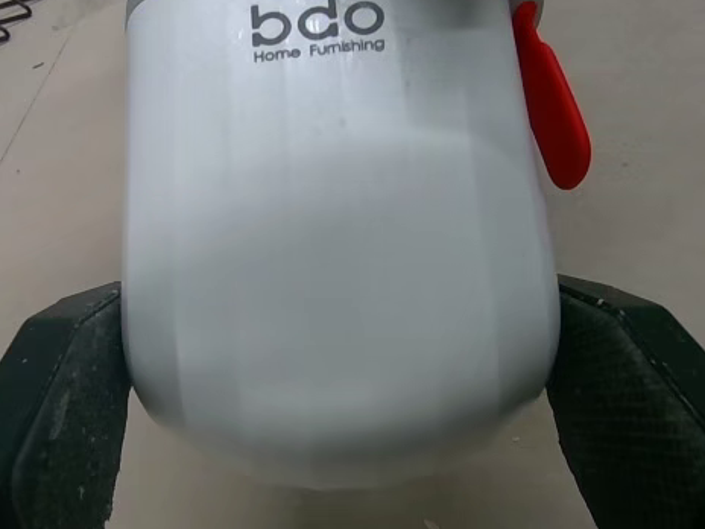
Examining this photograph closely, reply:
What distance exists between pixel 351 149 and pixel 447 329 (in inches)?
1.11

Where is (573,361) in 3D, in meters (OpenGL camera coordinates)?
(0.031, -0.014, -0.087)

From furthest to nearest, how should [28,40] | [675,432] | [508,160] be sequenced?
1. [28,40]
2. [508,160]
3. [675,432]

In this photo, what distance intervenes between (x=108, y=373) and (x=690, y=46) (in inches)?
7.52

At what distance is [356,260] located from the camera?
0.081 m

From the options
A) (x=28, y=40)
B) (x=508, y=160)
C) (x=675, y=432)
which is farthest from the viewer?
(x=28, y=40)

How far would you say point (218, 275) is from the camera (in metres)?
0.082

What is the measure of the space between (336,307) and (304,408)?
0.014 metres

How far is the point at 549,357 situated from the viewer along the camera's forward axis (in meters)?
0.084

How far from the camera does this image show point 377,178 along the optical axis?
84mm

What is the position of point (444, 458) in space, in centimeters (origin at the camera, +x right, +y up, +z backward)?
(1.2, -2.6, -8.2)

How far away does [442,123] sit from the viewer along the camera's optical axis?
8.7cm

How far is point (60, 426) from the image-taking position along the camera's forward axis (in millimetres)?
63

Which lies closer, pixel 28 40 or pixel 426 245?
pixel 426 245

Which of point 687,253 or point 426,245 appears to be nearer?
point 426,245

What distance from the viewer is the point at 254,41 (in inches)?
3.58

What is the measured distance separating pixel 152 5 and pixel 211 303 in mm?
53

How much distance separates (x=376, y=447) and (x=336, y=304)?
0.020 m

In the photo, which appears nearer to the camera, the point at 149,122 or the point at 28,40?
the point at 149,122

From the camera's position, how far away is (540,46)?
0.101m

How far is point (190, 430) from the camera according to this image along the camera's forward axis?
0.083 metres

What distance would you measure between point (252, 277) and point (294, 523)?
75 millimetres

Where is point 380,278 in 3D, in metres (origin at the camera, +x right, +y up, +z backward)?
(0.004, -0.002, -0.081)
